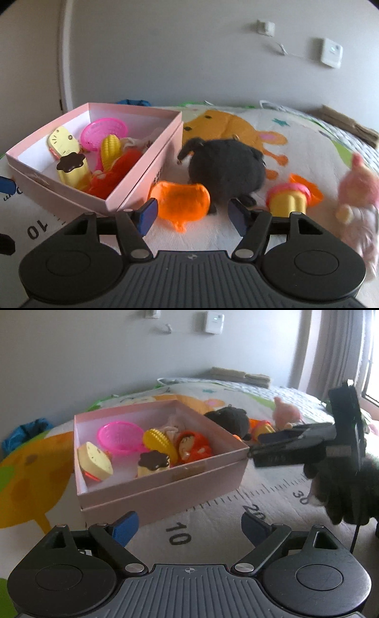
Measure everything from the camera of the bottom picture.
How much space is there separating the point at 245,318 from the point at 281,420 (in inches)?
44.81

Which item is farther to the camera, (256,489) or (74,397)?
(74,397)

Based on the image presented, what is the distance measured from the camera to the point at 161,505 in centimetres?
18.6

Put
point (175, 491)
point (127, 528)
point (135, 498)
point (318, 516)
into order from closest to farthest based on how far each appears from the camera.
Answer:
point (127, 528) → point (135, 498) → point (175, 491) → point (318, 516)

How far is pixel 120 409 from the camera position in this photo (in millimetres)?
296

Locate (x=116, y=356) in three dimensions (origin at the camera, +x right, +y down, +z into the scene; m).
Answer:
(-0.396, -0.589, 0.840)

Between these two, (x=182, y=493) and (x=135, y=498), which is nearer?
(x=135, y=498)

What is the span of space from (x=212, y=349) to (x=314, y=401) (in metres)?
0.894

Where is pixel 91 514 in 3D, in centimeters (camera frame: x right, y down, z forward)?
(-8.3, 4.2, 13.7)

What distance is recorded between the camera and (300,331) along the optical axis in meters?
1.266

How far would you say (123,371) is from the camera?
2.976 ft

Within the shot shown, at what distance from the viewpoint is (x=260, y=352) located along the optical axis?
1.232 m

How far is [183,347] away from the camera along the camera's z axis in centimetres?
97.9

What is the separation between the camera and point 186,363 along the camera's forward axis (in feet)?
3.430

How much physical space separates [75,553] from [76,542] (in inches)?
0.75

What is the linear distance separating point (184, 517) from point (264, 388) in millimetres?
1089

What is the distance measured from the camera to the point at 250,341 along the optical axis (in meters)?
1.135

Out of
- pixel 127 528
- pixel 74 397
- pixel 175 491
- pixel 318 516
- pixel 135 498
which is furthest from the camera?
pixel 74 397

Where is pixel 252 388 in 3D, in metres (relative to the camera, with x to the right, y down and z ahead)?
(0.353, -0.424, 0.948)

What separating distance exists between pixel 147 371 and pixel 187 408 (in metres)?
0.833

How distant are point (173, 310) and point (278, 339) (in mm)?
991

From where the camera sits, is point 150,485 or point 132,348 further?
point 132,348

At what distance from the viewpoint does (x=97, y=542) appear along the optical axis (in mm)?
74
